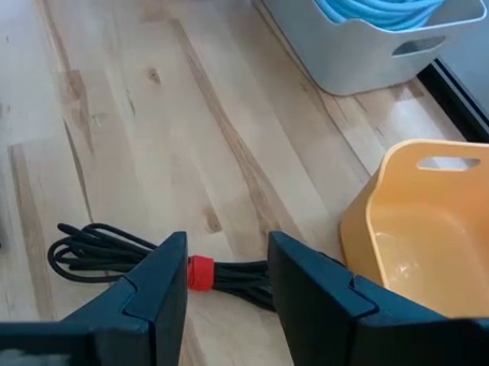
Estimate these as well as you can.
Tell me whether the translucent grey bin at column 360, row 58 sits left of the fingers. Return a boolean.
False
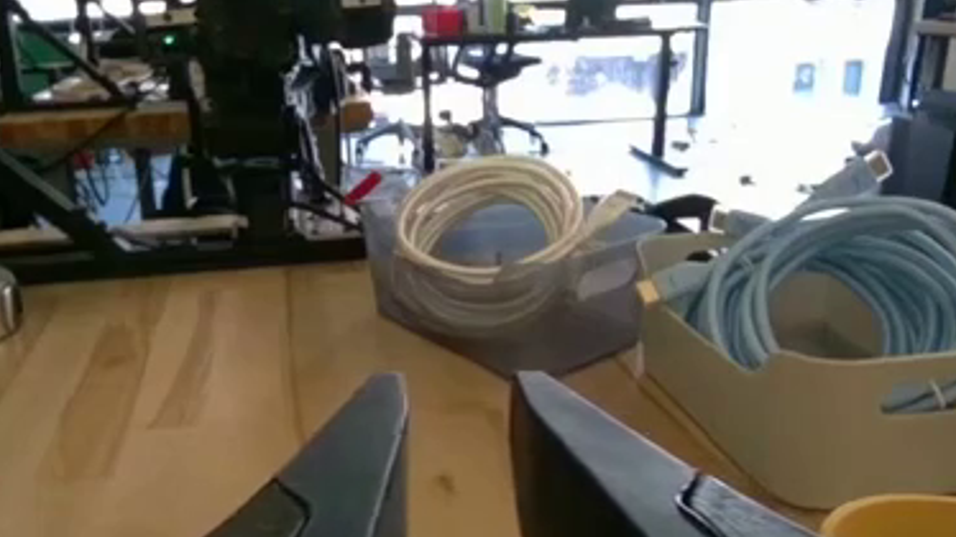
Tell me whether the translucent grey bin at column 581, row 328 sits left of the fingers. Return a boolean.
False
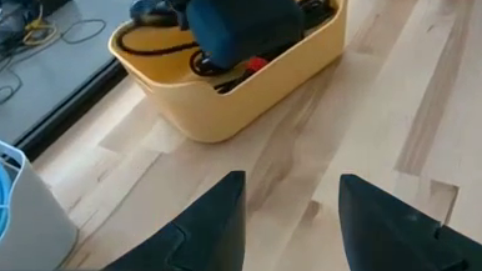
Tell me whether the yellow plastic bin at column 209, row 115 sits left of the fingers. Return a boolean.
True
